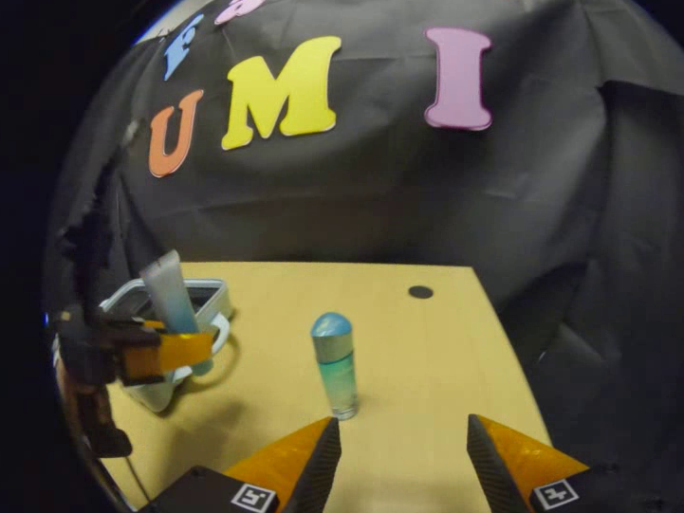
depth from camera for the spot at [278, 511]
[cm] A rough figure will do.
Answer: 6 centimeters
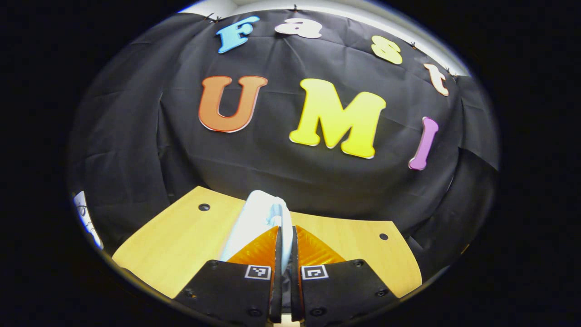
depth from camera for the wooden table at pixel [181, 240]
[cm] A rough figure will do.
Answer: 30 centimeters
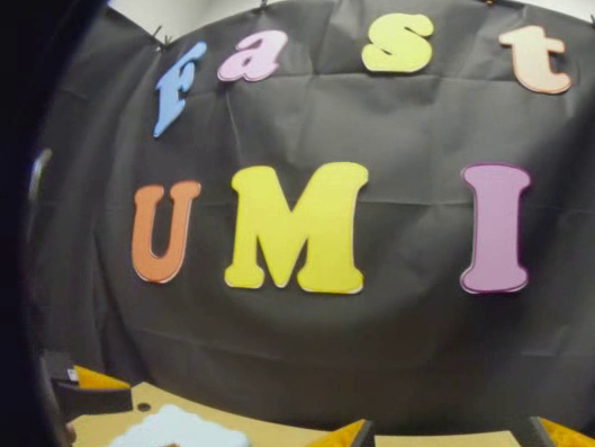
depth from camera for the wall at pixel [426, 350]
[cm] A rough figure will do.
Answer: 75 centimeters
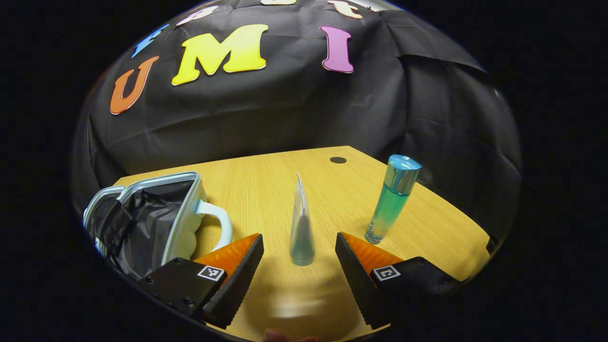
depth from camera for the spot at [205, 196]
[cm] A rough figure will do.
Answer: 24 centimeters
